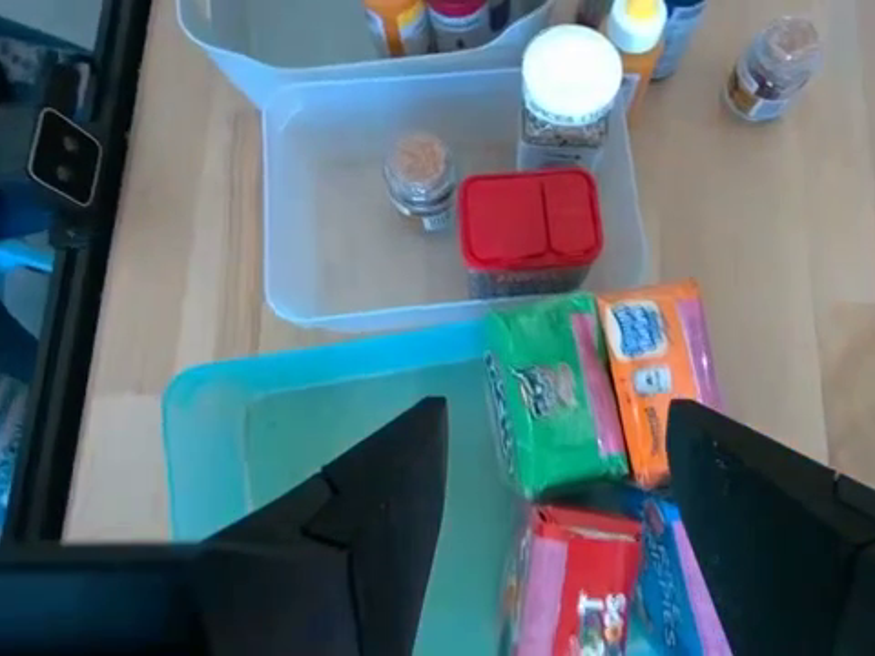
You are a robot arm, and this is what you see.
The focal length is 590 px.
<question>Answer false or true: in the wrist camera view, the gripper is to the left of the small spice jar at <422, 175>.</question>
<answer>false</answer>
<question>If the red carton at <584, 574> must leave the photo by the nearest side, which way does it travel, left or right?</question>
<answer>right</answer>
